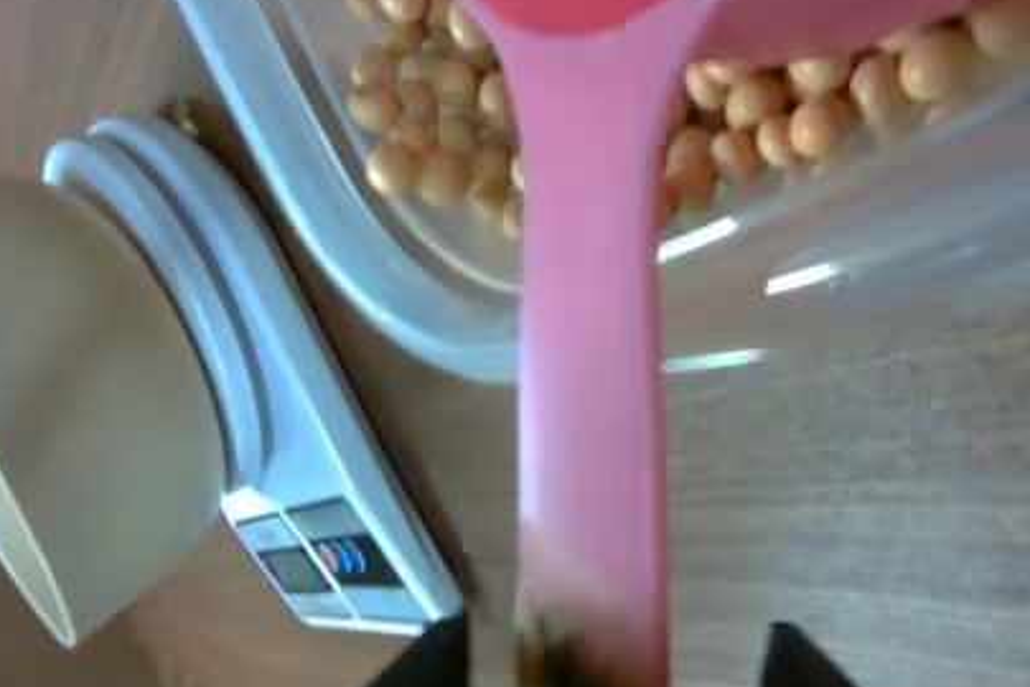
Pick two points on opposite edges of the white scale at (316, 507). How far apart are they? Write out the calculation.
True span ≈ 21.1 cm
Edges: (111, 120), (385, 631)
Span in the image = √((385 - 111)² + (631 - 120)²) = 580 px
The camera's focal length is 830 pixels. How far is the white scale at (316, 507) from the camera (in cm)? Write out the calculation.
Depth = focal length · true span / span in the image = 830 · 21.1 / 580 = 30.2 cm
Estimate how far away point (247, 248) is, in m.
0.268
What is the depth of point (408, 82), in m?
0.105
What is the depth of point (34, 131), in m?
0.432
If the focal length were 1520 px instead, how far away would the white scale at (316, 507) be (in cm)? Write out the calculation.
Depth = focal length · true span / span in the image = 1520 · 21.1 / 580 = 55.3 cm
